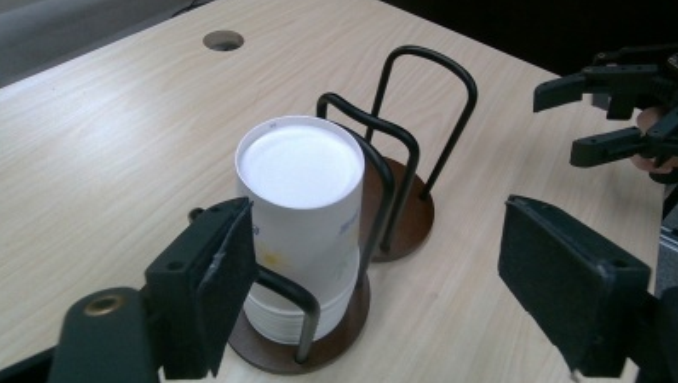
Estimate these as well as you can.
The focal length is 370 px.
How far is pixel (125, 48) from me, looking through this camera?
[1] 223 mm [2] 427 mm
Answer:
[2]
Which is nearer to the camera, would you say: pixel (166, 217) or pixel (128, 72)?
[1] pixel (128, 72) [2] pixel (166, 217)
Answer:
[2]
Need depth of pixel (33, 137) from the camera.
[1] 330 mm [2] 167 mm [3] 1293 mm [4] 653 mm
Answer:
[1]
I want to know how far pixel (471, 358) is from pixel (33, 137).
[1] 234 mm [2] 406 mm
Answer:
[2]
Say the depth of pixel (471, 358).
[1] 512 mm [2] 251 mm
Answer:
[2]
